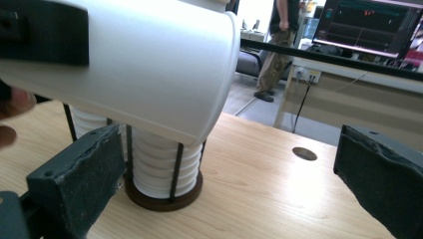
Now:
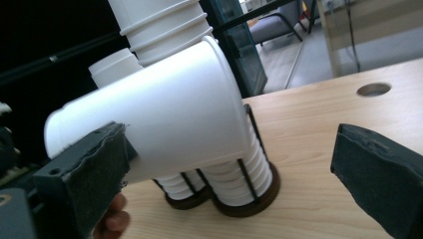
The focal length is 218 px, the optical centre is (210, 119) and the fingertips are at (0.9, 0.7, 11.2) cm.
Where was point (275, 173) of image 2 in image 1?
[199, 183]
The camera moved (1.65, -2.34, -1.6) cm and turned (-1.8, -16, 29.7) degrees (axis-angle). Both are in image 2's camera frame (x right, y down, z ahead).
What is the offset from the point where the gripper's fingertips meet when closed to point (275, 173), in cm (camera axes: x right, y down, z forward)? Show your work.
In image 1: (199, 183)
Lens distortion: small
Corrected for the turn = (199, 183) rotated by (1.8, 16, -29.7) degrees = (291, 160)
Disparity in x = 291 - 275 = 16 px
Pixels from centre = 291 - 210 = 81 px
Depth = (focal length · move right - pixels from centre · move ahead) / disparity = (218 · 1.65 - 81 · (-1.6)) / 16 = (359.7 - (-129.6)) / 16 = 489.3 / 16 = 30.6 cm
Right of the camera = (x - centre x) · depth / focal length = (275 - 210) · 30.6 / 218 = 9.1 cm
Down from the camera = (y - centre y) · depth / focal length = (173 - 119) · 30.6 / 218 = 7.6 cm
Offset = (right, down, depth) - fingertips = (9.1, 7.6, 30.6) - (0.9, 0.7, 11.2) = (8.2, 6.9, 19.4) cm
Would the fingertips close on that exact spot? no
